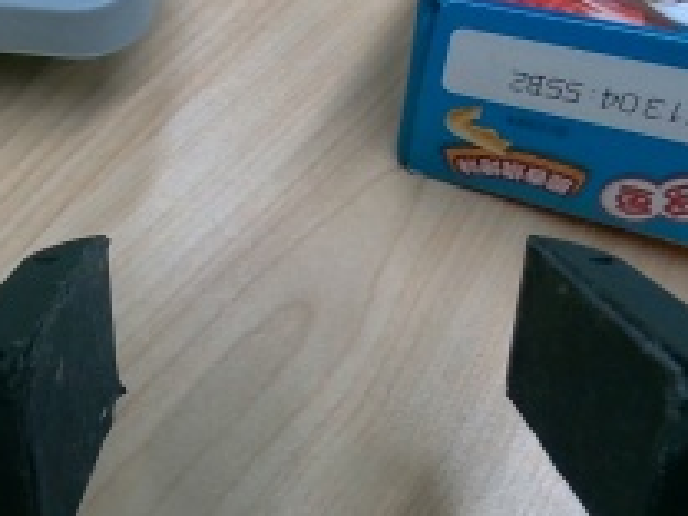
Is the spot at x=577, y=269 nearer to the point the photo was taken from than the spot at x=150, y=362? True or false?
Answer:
True.
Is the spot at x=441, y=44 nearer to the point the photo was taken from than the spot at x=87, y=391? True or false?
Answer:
False.
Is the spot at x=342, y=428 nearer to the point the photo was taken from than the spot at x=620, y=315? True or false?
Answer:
False.
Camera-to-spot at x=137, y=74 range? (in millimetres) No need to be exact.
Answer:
About 160mm.
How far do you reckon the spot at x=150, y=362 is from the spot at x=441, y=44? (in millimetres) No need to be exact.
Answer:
About 76mm.
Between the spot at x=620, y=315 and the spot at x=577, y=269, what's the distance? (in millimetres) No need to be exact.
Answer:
About 11mm.
